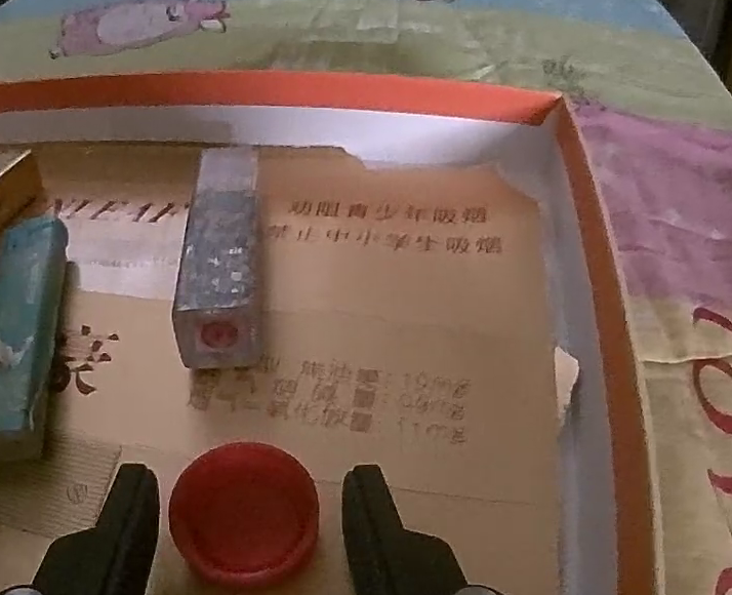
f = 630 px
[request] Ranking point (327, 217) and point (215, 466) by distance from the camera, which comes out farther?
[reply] Point (327, 217).
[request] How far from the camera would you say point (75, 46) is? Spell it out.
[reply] Thirty-three centimetres.
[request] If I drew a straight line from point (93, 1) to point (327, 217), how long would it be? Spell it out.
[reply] Thirty-four centimetres.
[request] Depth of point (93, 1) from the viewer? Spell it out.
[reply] Forty centimetres.
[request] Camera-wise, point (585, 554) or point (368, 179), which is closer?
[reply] Point (585, 554).
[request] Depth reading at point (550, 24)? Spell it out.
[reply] Thirty-six centimetres.
